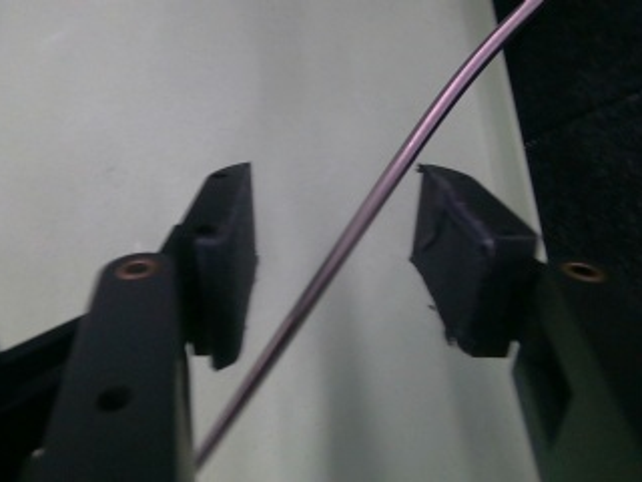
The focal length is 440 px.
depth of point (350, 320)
Relative to the camera, point (350, 320) sits at a depth of 173 millimetres.
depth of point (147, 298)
Relative to the camera, point (147, 298) sits at a depth of 72 millimetres.
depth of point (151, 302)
Relative to the camera, point (151, 302) sits at a depth of 72 millimetres.
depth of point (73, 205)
Relative to the camera, point (73, 205) sits at a depth of 184 millimetres.
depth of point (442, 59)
Relative to the camera, point (442, 59) sits at a depth of 206 millimetres.
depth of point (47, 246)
Relative to the camera, point (47, 246) sits at a depth of 179 millimetres.
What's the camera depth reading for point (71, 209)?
Looking through the camera, point (71, 209) is about 183 millimetres away.
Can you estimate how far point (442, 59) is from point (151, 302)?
A string stretched from point (151, 302) to point (442, 59) would measure 186 millimetres.
